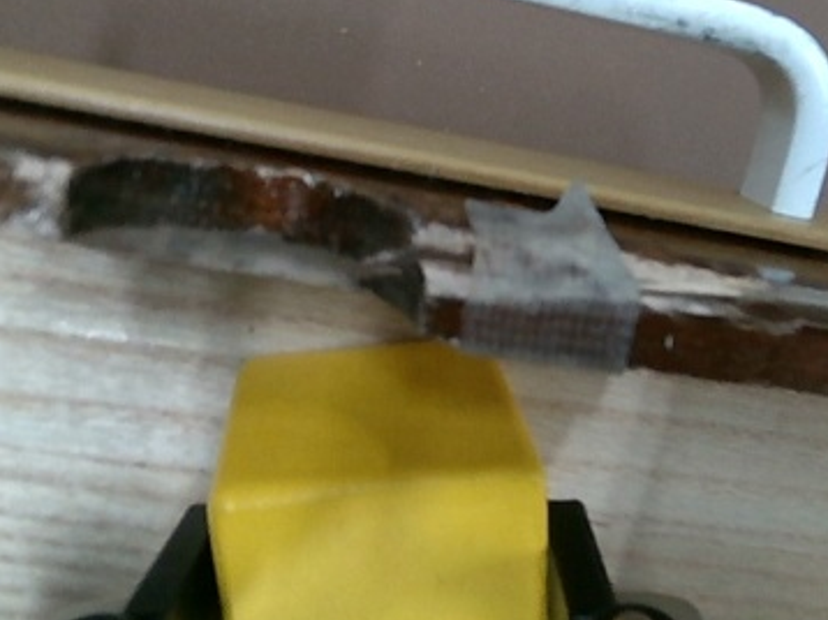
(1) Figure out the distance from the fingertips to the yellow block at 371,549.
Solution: 31 millimetres
